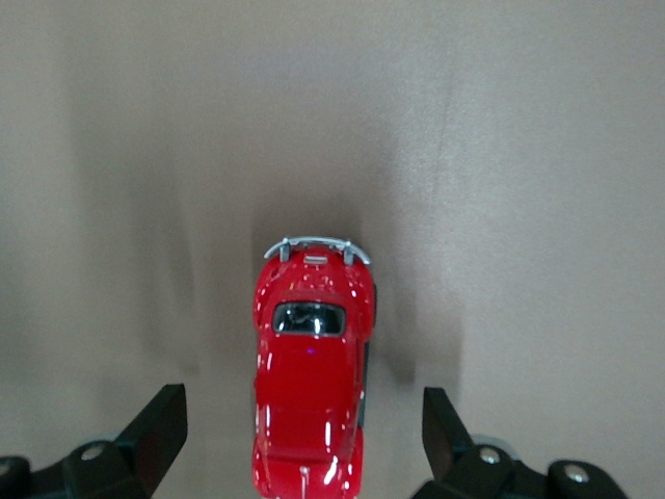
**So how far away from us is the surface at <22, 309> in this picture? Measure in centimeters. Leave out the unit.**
17

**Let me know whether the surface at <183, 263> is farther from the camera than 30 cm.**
No

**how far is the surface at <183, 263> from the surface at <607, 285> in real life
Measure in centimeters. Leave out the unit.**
17

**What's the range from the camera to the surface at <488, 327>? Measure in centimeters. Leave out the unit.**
16

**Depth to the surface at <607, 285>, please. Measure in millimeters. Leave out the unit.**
159

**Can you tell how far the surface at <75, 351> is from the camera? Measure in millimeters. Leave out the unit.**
172

